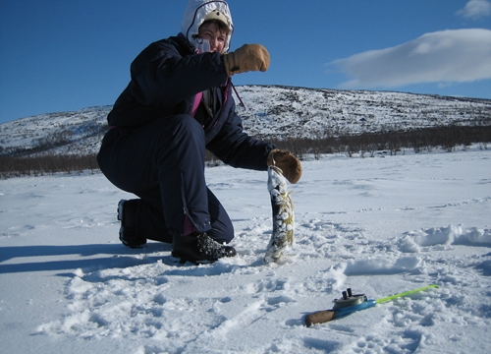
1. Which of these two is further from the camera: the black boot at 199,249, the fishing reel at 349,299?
black boot
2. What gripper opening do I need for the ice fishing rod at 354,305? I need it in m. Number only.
0.074
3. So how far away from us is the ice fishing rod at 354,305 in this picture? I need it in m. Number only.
1.625
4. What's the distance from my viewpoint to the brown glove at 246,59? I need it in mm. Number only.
2004
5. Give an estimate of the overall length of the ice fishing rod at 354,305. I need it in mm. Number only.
431
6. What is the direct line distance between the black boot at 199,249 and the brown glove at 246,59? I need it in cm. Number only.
83.3
